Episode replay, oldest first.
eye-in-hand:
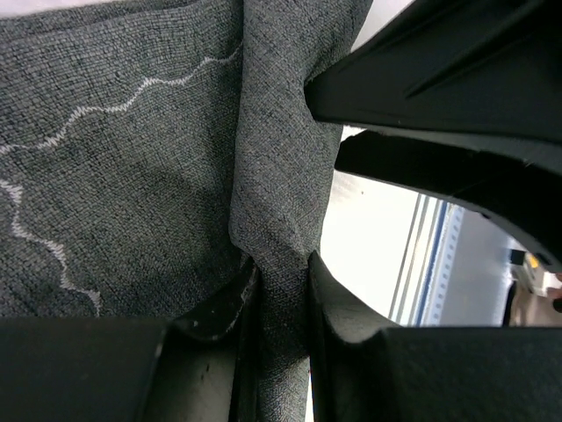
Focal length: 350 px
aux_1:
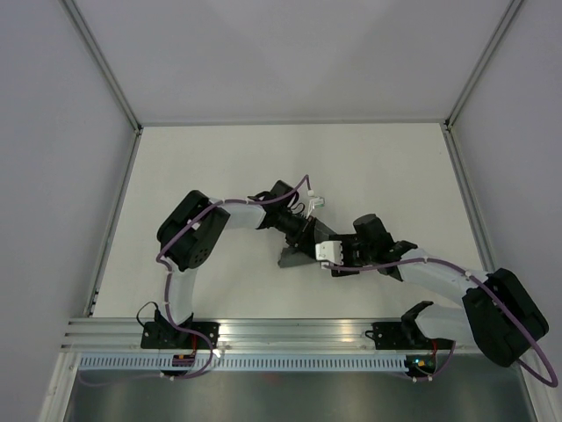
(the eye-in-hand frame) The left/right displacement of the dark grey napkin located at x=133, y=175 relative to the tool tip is 4.6cm to the left.
